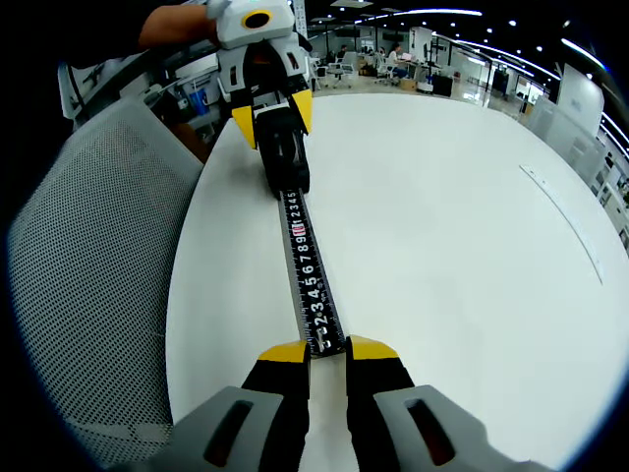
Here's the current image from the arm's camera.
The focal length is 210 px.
In this image, which is closer: the spot at pixel <348, 81> or the case near <286, 149>? Tell me briefly. The case near <286, 149>, by the look of it.
What is the depth value of the spot at pixel <203, 89>? Tell me briefly. I'd estimate 29.3 inches.
At what distance from the camera does the spot at pixel <453, 298> appear? Tell me briefly. I'd say 5.4 inches.
What's the z-distance of the spot at pixel <449, 373> from the camera? Tell me briefly. Around 4.1 inches.
Identify whichever of the spot at pixel <344, 364> and the spot at pixel <152, 207> lies farther from the camera. Tell me briefly. The spot at pixel <152, 207> is the more distant one.
How far is the spot at pixel <160, 254> from me, looking through this camera? Tell me briefly. About 7.5 inches.
Can you measure the spot at pixel <348, 81> to the case near <286, 149>? Tell me briefly. My estimate is 194.5 inches.
